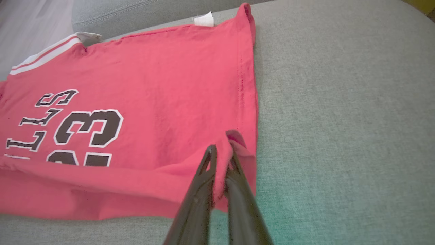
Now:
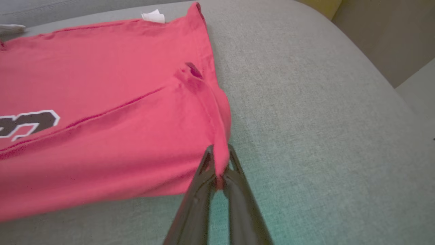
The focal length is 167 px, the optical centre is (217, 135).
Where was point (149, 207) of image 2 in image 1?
out of view
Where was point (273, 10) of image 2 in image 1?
[359, 19]
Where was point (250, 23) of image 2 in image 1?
[328, 42]
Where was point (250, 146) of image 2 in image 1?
[313, 225]
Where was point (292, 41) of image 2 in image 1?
[383, 71]
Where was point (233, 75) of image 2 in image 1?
[301, 123]
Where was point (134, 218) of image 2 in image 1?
out of view
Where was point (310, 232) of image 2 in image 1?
out of view
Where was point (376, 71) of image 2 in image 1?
out of view
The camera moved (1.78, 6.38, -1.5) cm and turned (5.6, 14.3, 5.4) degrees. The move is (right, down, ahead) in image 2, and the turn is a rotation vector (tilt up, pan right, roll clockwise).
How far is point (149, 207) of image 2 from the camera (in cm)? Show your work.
Same point in image 1: out of view, so can't triangulate
Estimated depth ≈ 12.0 cm
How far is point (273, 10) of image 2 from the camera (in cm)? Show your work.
Same point in image 1: (359, 19)
Lens distortion: too large to triangulate
Estimated depth ≈ 26.3 cm
